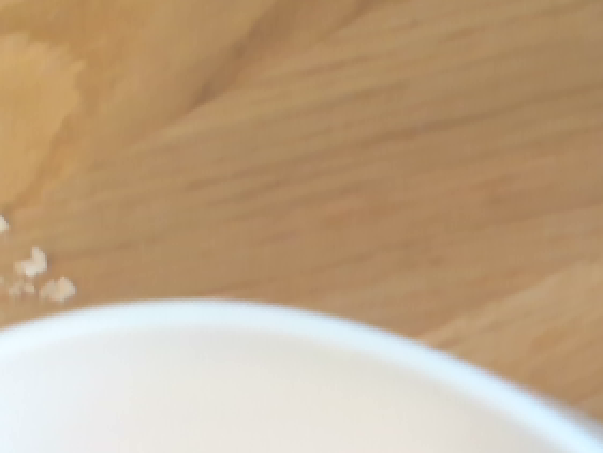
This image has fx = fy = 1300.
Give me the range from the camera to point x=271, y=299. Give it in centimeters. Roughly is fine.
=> 19
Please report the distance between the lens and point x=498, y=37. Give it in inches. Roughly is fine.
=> 7
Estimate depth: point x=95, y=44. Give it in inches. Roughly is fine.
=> 9
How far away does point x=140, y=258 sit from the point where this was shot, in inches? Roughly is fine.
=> 8
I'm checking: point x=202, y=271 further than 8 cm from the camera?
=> yes
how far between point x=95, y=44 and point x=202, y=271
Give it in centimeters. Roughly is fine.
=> 5
